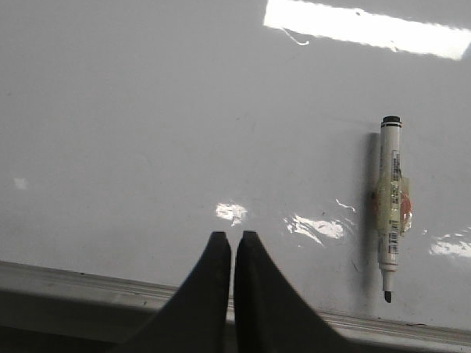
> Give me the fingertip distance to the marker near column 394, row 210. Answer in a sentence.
The distance from the fingertips to the marker near column 394, row 210 is 0.207 m.
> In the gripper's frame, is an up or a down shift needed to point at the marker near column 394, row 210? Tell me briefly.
Move down.
